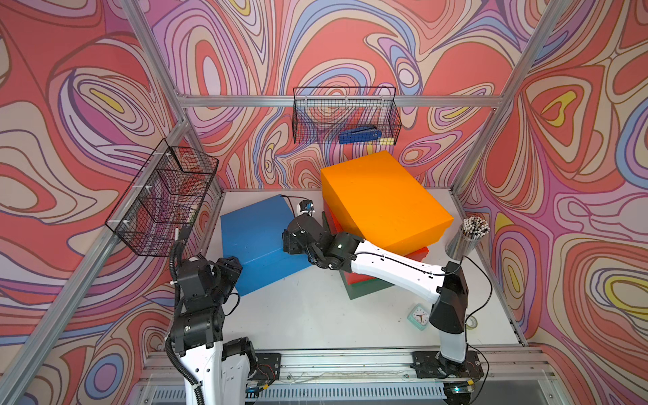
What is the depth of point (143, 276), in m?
0.757
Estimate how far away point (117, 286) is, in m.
0.668
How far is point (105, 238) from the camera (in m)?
0.606
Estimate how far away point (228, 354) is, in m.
0.642
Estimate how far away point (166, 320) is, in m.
0.862
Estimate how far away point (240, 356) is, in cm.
63.4
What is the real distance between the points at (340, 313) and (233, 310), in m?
0.383
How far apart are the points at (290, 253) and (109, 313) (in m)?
0.487
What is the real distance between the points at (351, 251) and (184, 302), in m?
0.351
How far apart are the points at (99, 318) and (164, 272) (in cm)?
25.9
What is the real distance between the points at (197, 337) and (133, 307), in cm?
43.2
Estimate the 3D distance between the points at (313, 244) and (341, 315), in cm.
42.3
